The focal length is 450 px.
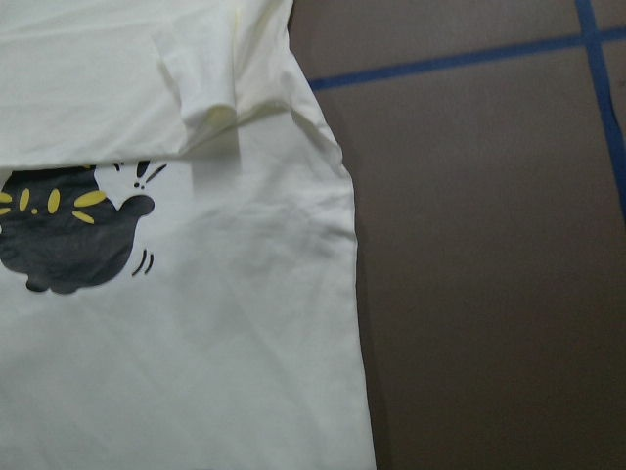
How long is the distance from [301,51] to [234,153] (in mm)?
96

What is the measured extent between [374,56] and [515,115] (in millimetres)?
110

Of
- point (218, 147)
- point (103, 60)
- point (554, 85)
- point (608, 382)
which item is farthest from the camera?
point (103, 60)

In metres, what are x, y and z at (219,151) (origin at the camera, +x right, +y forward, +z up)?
(-0.072, 0.344, 0.062)

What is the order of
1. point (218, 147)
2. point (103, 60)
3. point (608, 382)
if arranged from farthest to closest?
point (103, 60) → point (218, 147) → point (608, 382)

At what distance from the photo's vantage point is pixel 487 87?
31.2 cm

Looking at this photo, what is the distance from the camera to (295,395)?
11.53 inches

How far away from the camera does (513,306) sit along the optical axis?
27.8 cm

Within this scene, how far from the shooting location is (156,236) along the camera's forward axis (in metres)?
0.338

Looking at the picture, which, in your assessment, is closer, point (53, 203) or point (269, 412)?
point (269, 412)

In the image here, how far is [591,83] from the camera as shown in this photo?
29.8cm

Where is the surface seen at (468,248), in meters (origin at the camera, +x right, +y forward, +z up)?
(0.099, 0.292, -0.009)

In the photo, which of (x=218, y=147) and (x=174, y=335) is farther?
(x=218, y=147)

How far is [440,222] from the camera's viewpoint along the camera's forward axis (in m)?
0.299

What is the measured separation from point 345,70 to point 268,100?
6.2 centimetres

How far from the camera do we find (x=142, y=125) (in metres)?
0.358

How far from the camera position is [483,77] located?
1.032 ft

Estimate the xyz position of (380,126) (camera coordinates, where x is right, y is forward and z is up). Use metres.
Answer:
(0.048, 0.323, 0.076)

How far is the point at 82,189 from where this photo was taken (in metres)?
0.363

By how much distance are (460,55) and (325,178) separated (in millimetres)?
130

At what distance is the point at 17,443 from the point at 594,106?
45.6 cm

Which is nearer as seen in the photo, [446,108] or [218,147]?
[446,108]
